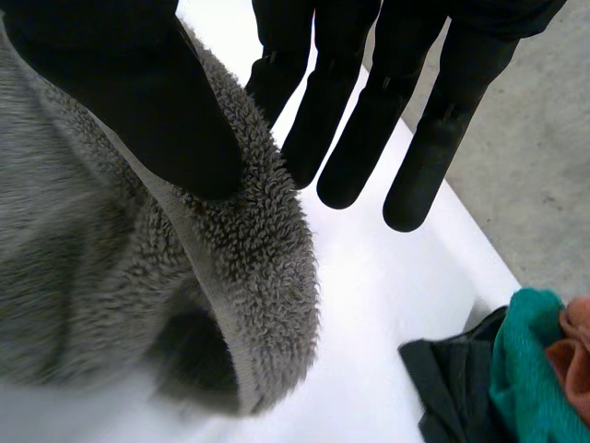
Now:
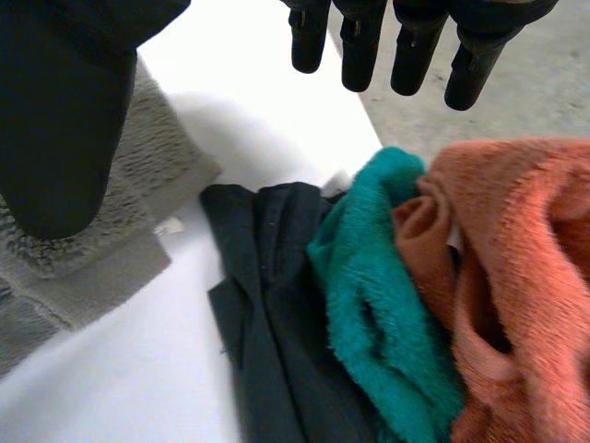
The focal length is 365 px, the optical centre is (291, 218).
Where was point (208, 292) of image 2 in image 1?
[419, 425]
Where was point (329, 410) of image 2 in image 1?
out of view
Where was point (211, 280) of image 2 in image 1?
[417, 414]
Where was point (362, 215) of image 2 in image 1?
[530, 369]
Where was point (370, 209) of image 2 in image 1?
[534, 362]
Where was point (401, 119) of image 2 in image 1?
[517, 235]
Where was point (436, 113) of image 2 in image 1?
[553, 229]
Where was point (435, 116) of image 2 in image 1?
[552, 231]
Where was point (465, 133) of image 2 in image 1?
[587, 243]
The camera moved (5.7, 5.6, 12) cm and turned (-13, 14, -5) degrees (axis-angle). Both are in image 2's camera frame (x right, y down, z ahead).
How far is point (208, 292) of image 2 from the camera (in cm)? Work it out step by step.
Same point in image 1: (419, 425)
Lens distortion: small
With the camera's turn undone = (419, 425) rotated by (13, -14, 5) degrees = (305, 325)
Disparity in x = 305 - 208 = 97 px
Pixels from centre = 305 - 291 = 14 px
Depth = (focal length * move right - pixels from centre * move ahead) / disparity = (365 * 5.7 - 14 * 12) / 97 = (2080.5 - 168) / 97 = 1912.5 / 97 = 19.7 cm
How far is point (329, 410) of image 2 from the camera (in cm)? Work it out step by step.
Same point in image 1: out of view, so can't triangulate
Estimated depth: about 17.2 cm
